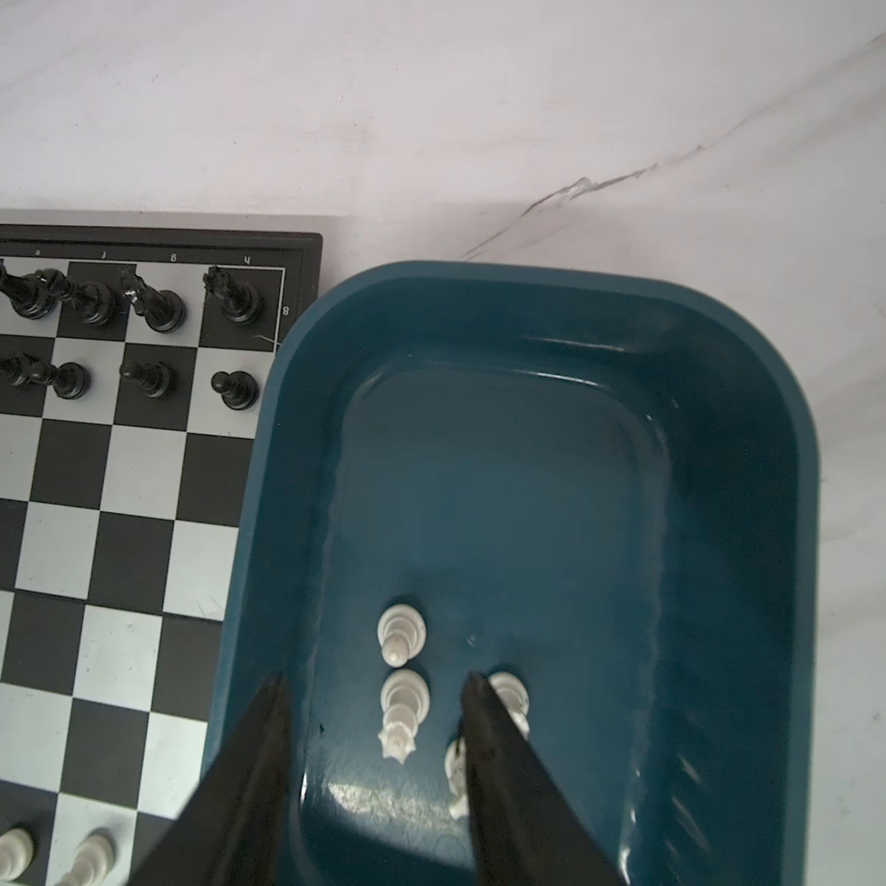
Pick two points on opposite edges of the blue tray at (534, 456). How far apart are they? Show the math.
Actual size ~ 16.5 cm
Edges: (233, 569), (814, 587)
Size in the image = sqrt((814 - 233)**2 + (587 - 569)**2) = 581 px
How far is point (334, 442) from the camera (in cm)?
21.6
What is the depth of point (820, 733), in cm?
18.5
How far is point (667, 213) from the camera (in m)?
0.216
